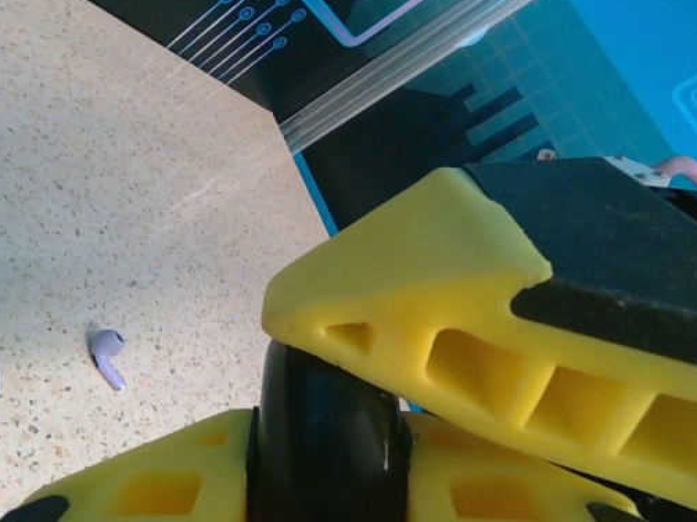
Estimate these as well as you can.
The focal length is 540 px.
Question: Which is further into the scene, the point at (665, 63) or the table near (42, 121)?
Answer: The point at (665, 63) is further away.

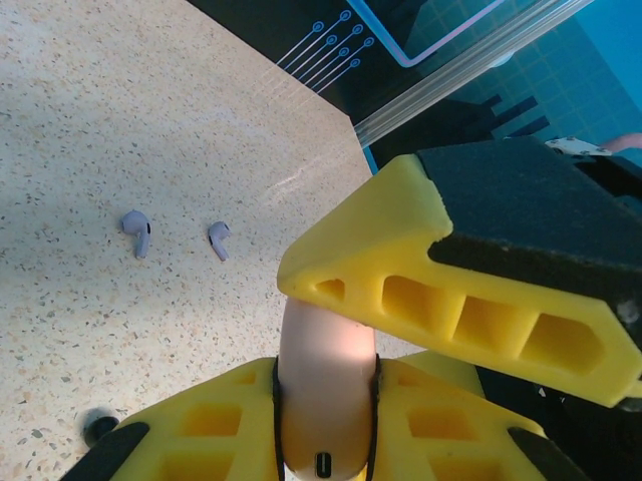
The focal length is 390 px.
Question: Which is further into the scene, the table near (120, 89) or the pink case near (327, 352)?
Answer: The table is further away.

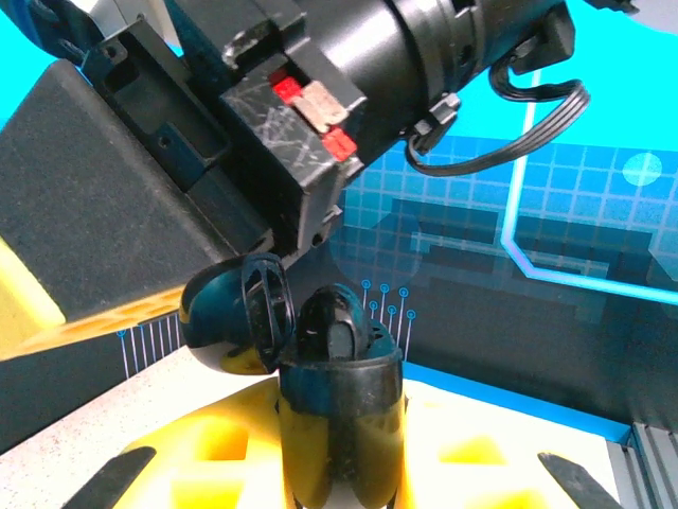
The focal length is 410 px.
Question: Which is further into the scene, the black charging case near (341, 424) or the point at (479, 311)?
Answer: The point at (479, 311) is further away.

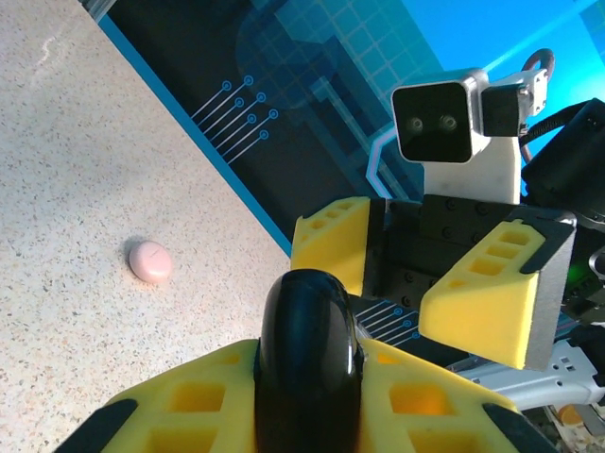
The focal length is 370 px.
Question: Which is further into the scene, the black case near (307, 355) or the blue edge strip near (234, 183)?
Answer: The blue edge strip is further away.

